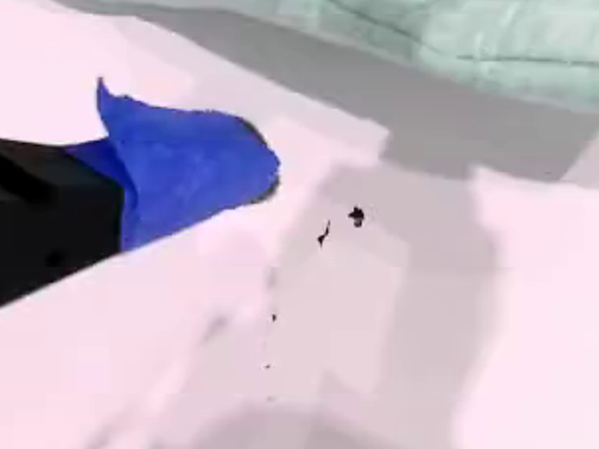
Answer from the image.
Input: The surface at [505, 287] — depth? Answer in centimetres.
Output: 13.8 centimetres
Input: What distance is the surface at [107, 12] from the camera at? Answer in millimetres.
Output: 194 millimetres
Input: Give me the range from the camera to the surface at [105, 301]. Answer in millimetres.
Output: 176 millimetres
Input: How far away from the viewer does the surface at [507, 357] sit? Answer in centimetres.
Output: 13.6 centimetres
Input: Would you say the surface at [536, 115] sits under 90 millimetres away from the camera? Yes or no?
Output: No
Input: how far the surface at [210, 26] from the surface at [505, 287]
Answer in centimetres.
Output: 9.1 centimetres
